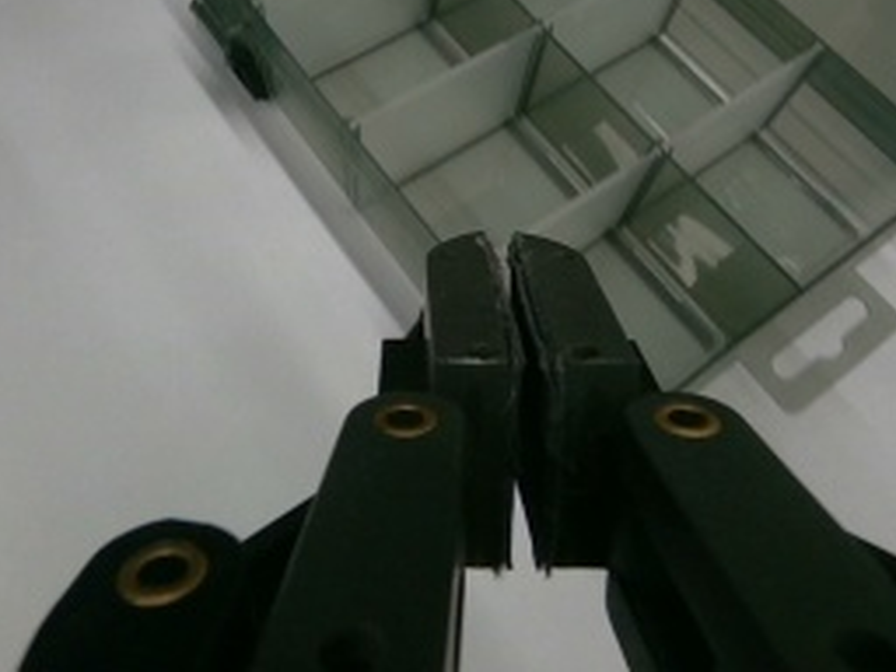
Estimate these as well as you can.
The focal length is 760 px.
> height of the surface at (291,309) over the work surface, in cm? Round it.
Around 0 cm.
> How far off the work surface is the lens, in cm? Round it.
Around 20 cm.
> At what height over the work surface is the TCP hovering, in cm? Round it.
Around 10 cm.
